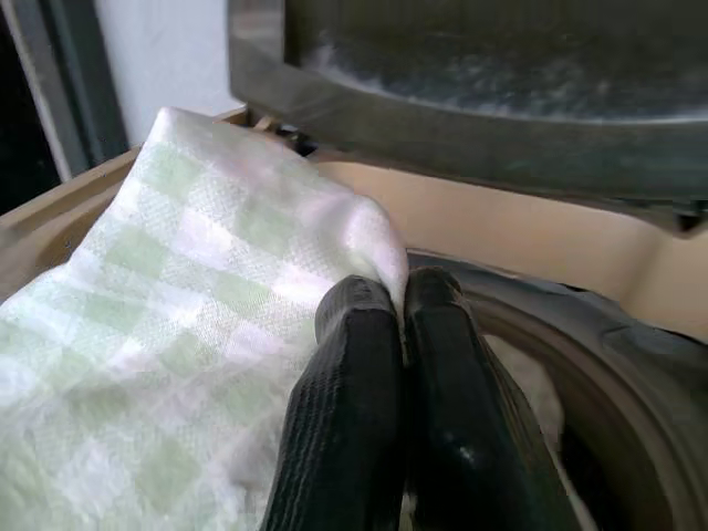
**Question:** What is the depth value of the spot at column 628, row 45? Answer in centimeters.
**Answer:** 26.0 cm

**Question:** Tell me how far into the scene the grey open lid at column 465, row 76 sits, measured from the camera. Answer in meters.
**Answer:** 0.300 m

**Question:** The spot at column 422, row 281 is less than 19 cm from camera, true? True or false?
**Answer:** True

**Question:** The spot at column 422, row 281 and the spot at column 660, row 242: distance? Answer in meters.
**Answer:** 0.272 m

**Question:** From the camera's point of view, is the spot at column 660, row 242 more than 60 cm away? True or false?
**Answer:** False

